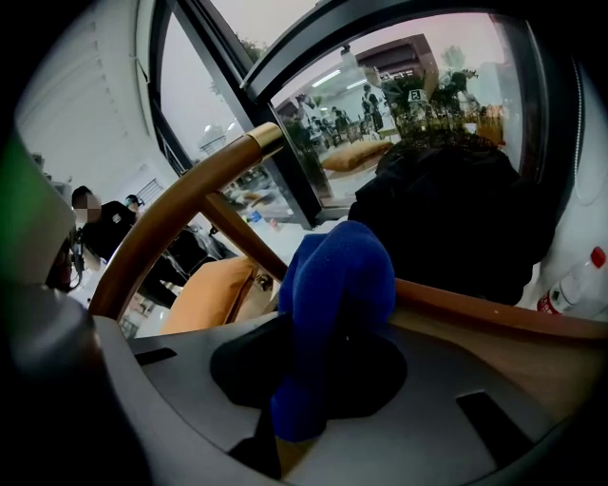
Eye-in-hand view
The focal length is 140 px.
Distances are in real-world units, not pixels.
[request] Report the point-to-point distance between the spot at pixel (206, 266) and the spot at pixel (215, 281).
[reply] 16.9 centimeters
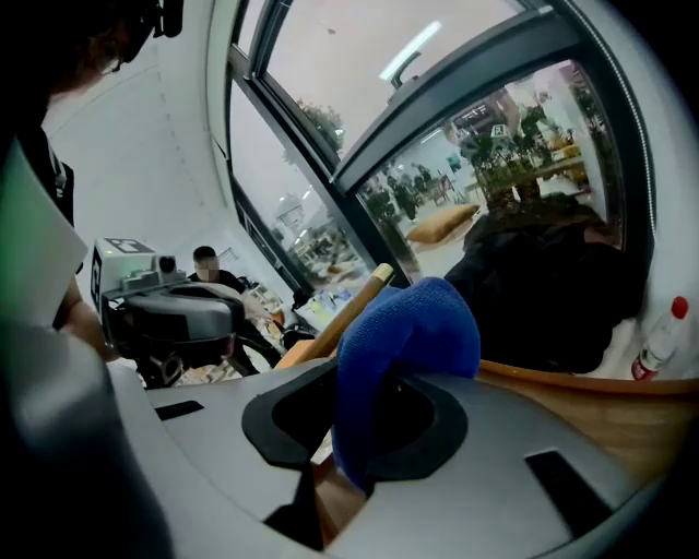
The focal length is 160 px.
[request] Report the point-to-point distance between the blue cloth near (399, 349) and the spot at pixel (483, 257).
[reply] 40.0 centimeters
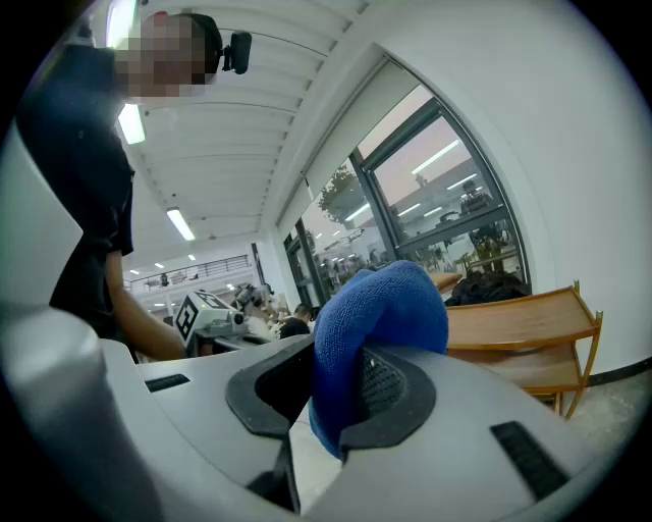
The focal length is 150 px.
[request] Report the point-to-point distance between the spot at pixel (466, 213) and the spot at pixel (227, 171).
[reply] 271.8 centimeters
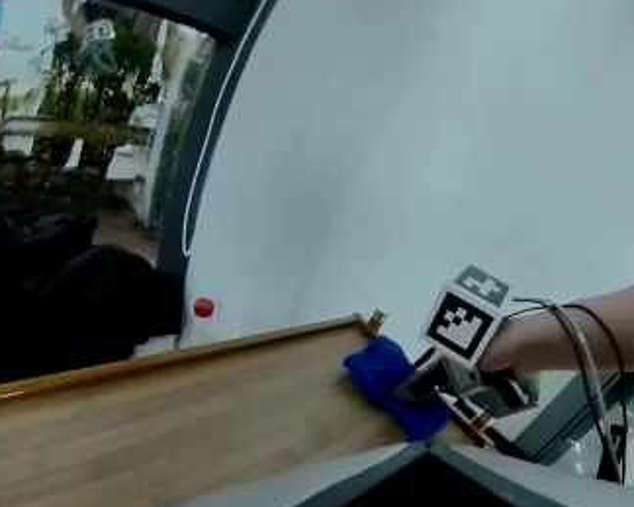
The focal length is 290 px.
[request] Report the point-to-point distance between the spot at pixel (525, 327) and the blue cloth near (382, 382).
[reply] 19.6 centimeters
